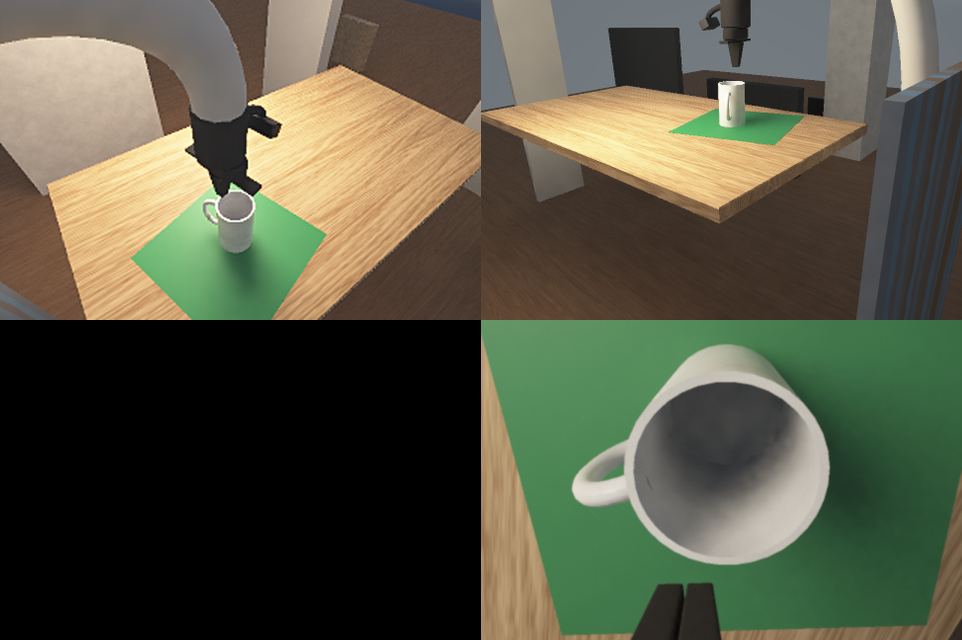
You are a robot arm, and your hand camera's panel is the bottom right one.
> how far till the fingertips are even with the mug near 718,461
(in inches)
About 5.9 in.
